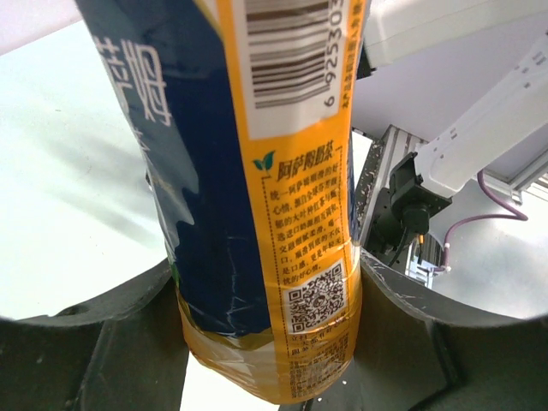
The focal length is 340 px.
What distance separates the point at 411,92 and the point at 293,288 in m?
0.720

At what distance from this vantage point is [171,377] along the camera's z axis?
0.105 m

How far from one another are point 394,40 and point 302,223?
292mm

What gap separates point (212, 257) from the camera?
79mm

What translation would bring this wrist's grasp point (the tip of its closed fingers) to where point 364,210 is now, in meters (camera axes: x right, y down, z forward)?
(0.159, -0.014, 0.453)

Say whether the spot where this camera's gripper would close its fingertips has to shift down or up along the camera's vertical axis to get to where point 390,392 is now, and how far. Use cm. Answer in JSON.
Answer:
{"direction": "down", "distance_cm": 3.1}

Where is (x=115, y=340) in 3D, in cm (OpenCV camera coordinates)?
(-3.4, 2.8, 7.0)

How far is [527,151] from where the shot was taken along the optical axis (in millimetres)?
675

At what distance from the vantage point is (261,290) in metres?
0.083

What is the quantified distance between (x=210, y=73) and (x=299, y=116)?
1.7 cm

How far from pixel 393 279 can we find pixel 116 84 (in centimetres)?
8.6

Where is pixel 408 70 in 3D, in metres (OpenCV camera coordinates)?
(0.265, -0.276, 0.667)

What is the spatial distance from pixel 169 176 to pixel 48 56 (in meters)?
0.768

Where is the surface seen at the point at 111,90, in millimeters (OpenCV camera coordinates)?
(-313, -224, 629)

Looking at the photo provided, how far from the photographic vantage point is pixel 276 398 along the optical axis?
11.1cm

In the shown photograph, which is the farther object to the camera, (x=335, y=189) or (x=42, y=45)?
(x=42, y=45)

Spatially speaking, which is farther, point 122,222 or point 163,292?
point 122,222

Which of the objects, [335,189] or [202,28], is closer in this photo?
[202,28]

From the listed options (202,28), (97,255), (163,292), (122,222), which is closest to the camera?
(202,28)

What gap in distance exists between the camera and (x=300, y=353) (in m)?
0.098

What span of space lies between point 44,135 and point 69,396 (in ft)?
1.958

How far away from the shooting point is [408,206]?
45.4cm

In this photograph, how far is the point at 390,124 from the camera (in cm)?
76.0

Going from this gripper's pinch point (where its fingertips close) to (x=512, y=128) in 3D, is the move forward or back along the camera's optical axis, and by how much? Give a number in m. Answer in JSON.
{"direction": "forward", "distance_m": 0.198}

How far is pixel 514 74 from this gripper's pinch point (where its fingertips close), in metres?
0.339

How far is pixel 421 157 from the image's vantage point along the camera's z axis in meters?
0.436

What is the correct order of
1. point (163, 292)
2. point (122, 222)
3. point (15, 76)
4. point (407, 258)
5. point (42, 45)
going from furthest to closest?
point (42, 45) > point (15, 76) > point (407, 258) > point (122, 222) > point (163, 292)
